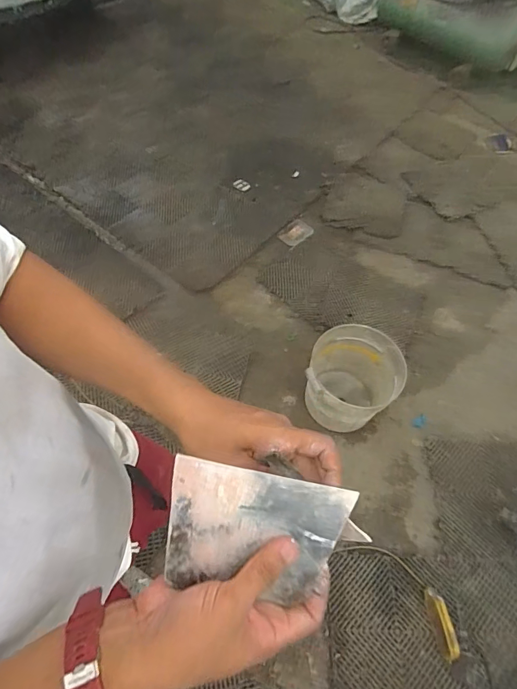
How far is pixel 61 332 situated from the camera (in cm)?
39.6

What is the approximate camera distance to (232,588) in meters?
0.28

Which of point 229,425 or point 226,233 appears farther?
point 226,233

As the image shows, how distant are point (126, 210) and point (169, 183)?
0.26 meters

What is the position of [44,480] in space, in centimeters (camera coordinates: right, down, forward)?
(-16.9, 10.7, 32.6)

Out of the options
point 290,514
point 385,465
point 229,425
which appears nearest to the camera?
point 290,514

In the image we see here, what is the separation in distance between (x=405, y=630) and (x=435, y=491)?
17.58 inches

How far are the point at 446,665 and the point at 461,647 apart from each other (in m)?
0.07

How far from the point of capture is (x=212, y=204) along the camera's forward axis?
6.881 feet

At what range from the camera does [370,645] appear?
1.24m

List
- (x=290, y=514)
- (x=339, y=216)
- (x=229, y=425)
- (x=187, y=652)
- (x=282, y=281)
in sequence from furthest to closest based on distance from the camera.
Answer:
(x=339, y=216) > (x=282, y=281) > (x=229, y=425) > (x=290, y=514) > (x=187, y=652)

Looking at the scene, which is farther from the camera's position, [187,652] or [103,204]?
[103,204]

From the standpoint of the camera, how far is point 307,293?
1.84m

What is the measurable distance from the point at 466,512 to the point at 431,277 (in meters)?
1.07

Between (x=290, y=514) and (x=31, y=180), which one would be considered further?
(x=31, y=180)

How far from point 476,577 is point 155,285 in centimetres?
166.4

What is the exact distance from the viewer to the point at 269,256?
6.462 feet

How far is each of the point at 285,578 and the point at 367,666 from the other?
1198 mm

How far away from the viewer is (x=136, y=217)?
6.679 feet

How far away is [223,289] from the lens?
1.91 meters

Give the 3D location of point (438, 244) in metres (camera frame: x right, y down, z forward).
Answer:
(0.890, -0.497, 2.057)

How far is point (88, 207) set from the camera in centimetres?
200.8

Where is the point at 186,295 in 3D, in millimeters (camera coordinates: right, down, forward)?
(-330, -224, 1909)
